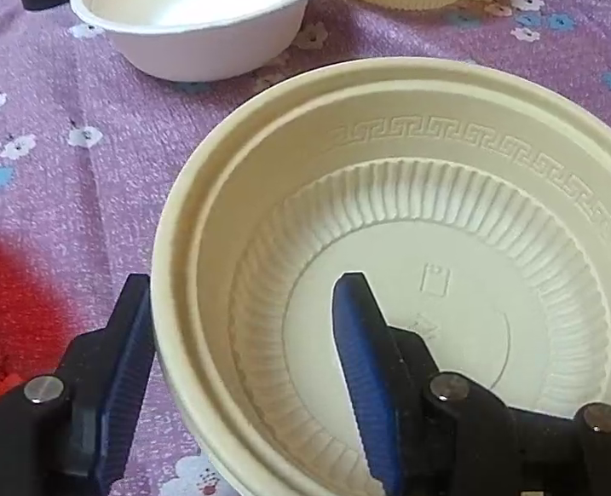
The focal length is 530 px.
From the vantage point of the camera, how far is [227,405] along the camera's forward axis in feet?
0.333

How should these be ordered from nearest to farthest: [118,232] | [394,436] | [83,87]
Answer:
[394,436] → [118,232] → [83,87]

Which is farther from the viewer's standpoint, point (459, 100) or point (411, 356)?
point (459, 100)

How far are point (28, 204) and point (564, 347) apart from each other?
0.755ft

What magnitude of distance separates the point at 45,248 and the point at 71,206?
25 mm

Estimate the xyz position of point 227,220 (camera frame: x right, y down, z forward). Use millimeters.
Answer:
(-20, -7, 138)

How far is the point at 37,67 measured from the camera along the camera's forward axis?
0.291 m

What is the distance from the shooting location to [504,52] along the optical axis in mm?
296

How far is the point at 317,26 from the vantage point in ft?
1.007

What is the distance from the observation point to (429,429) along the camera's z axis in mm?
81

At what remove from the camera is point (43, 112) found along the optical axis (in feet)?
0.867

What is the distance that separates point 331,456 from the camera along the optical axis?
12.7cm

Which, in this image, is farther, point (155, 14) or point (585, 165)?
point (155, 14)

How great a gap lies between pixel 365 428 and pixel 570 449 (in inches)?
1.46

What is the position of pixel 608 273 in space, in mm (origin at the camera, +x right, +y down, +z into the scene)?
(97, 12, 148)

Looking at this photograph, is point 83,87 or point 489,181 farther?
point 83,87

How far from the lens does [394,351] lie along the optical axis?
0.319 feet

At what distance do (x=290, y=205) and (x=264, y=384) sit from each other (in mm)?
54

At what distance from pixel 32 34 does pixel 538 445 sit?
0.384 m

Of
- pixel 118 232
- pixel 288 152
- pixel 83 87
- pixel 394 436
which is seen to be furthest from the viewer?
pixel 83 87

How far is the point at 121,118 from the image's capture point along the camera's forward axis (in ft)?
0.856

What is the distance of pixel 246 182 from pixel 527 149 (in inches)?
3.71

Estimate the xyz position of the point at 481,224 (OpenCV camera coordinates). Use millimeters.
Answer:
(60, -6, 173)
